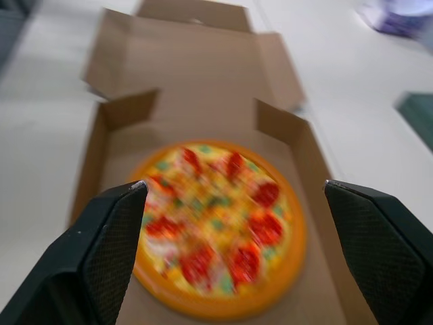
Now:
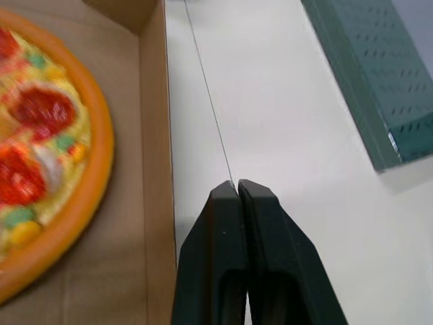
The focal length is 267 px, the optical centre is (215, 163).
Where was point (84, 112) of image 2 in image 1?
[284, 194]
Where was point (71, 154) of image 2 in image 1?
[284, 218]
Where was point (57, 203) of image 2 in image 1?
[284, 247]
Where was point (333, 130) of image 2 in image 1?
out of view
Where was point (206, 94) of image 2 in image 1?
[342, 178]
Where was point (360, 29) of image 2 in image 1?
out of view
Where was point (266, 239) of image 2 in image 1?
on the gripper
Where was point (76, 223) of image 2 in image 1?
[297, 259]
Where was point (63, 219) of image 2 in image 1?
[290, 256]
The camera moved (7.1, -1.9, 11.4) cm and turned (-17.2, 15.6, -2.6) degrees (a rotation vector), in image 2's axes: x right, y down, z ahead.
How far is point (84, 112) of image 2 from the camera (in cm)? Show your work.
Match in image 1: (284, 194)
Lens distortion: small
With the camera's turn undone = (284, 194) rotated by (17.2, -15.6, 2.6) degrees = (210, 114)
Disparity in x = 210 − 84 = 126 px
Pixels from centre = 210 − 215 = -5 px
Depth = (focal length × move right − pixels from centre × move ahead) / disparity = (267 × 7.1 − (-5) × 11.4) / 126 = (1895.7 − (-57)) / 126 = 1952.7 / 126 = 15.5 cm
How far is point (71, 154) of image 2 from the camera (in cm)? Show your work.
Match in image 1: (284, 218)
Lens distortion: small
With the camera's turn undone = (284, 218) rotated by (17.2, -15.6, 2.6) degrees = (208, 137)
Disparity in x = 208 − 71 = 137 px
Pixels from centre = 208 − 215 = -7 px
Depth = (focal length × move right − pixels from centre × move ahead) / disparity = (267 × 7.1 − (-7) × 11.4) / 137 = (1895.7 − (-79.8)) / 137 = 1975.5 / 137 = 14.4 cm
